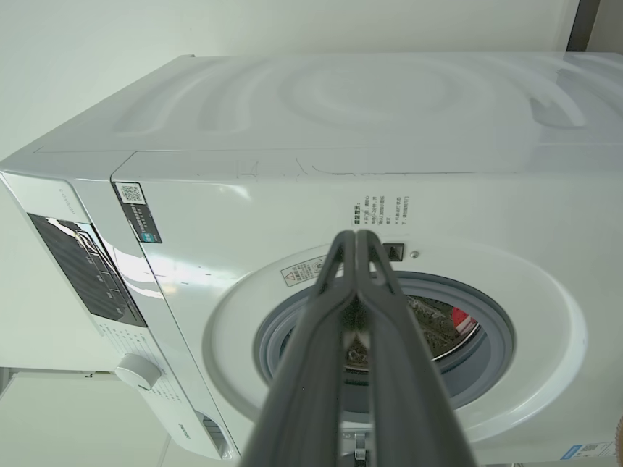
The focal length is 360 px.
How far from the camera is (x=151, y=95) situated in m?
0.482

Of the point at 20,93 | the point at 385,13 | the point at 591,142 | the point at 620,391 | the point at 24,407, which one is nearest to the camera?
the point at 591,142

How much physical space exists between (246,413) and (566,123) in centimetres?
58.6

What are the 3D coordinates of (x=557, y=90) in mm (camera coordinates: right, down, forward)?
(340, -199, 448)

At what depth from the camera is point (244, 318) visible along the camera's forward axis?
44.2 cm

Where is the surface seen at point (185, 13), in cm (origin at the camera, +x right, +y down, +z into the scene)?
(-26.8, -46.7, 76.4)

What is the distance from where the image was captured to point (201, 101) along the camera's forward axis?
45.6 centimetres

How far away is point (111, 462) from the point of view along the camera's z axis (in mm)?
1357

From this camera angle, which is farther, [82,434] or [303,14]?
[82,434]

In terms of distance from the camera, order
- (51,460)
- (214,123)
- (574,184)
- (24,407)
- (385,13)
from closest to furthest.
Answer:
(574,184), (214,123), (385,13), (51,460), (24,407)

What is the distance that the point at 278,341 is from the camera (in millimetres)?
459

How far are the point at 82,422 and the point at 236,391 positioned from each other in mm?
1300

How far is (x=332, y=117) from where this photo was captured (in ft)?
1.294

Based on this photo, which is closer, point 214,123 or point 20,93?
point 214,123

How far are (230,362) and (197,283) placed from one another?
0.557 ft

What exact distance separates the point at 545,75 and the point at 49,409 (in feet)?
6.501

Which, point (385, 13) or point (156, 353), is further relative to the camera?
point (385, 13)

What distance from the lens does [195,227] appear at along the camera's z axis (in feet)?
1.110

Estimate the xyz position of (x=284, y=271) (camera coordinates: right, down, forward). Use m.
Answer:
(-0.028, 0.040, 0.389)

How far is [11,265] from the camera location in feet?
4.207

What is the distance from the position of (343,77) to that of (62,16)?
677mm

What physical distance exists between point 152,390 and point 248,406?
144 mm

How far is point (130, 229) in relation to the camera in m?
0.350
